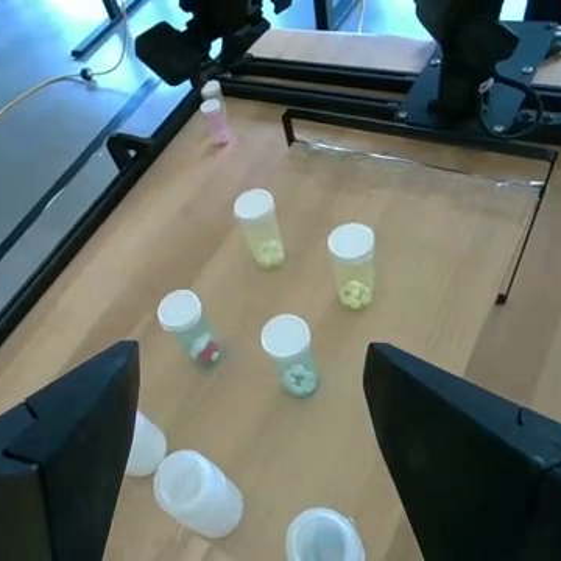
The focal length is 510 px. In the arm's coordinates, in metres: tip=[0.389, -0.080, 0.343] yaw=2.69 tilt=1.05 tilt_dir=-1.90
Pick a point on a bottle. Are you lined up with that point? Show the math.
Bottle: pixel (351, 239)
Where the gripper would land if lowered straight down: (304, 532)
Error right in the image ≈ 0.048 m
Error up in the image ≈ 0.153 m
Image right, in the arm's axes = (cos(yaw), sin(yaw)) = (cos(2.69), sin(2.69)) = (-0.900, 0.436)
Image up, in the arm's axes = (-sin(yaw), cos(yaw)) = (-0.436, -0.900)
Move = error right × image right + error up × image up = 0.048 × (-0.900, 0.436) + 0.153 × (-0.436, -0.900) = (-0.110, -0.117) m
Target = tip + move = (0.389, -0.080) + (-0.110, -0.117) = (0.279, -0.197) m
Length of the move = √((-0.110)² + (-0.117)²) = 0.161 m
Lined up (within 0.02 m)? 0.161 ≥ 0.02, so no
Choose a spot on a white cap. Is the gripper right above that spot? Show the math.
White cap: pixel (178, 312)
Where the gripper would land if lowered straight down: (304, 532)
Error right in the image ≈ -0.058 m
Error up in the image ≈ 0.125 m
Image right, in the arm's axes = (cos(yaw), sin(yaw)) = (cos(2.69), sin(2.69)) = (-0.900, 0.436)
Image up, in the arm's axes = (-sin(yaw), cos(yaw)) = (-0.436, -0.900)
Move = error right × image right + error up × image up = -0.058 × (-0.900, 0.436) + 0.125 × (-0.436, -0.900) = (-0.002, -0.138) m
Target = tip + move = (0.389, -0.080) + (-0.002, -0.138) = (0.387, -0.218) m
Length of the move = √((-0.002)² + (-0.138)²) = 0.138 m
Lined up (within 0.02 m)? 0.138 ≥ 0.02, so no
